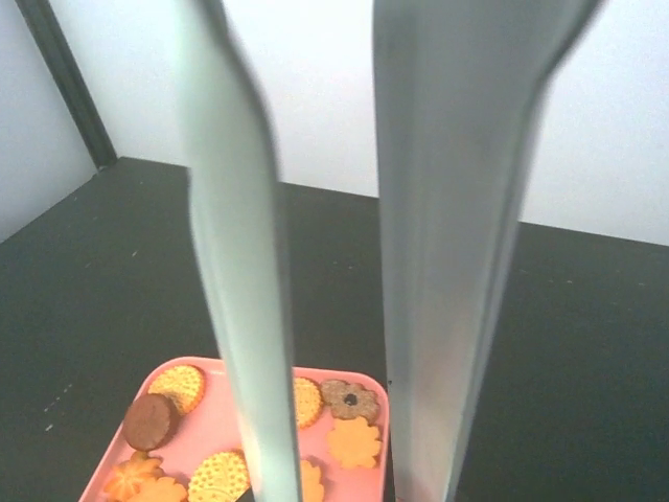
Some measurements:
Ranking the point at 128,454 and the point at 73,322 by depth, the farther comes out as the point at 73,322.
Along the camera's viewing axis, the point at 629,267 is 48.1 centimetres out.
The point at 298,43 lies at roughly 54.3 centimetres from the camera.
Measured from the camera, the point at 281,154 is 66.6 centimetres away.
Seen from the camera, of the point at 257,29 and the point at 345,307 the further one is the point at 257,29.
